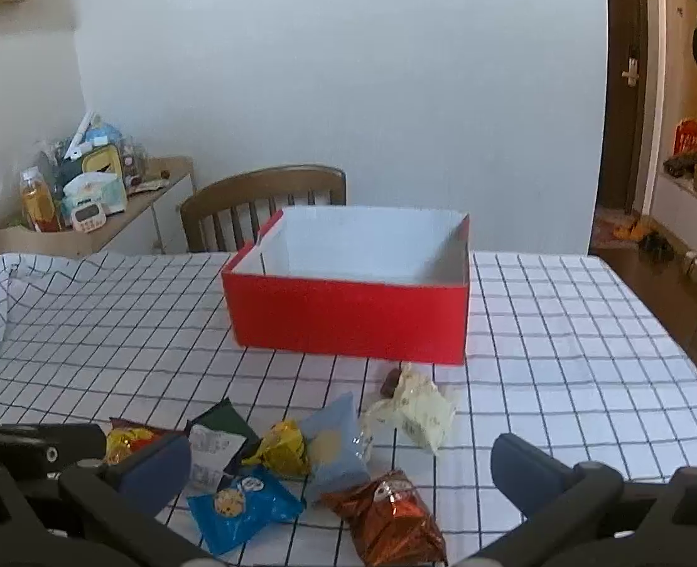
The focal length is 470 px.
Seen from the camera, the blue cookie packet near [244, 506] lies at a depth of 33.0 cm.
Straight-line distance, the light blue packet near [331, 450] to the cream packet near [416, 412]: 9.0 cm.
The image puts the light blue packet near [331, 450] at a depth of 36.7 cm.
Out of the open red box near [346, 317] and the brown foil packet near [390, 518], closest to the camera is the brown foil packet.
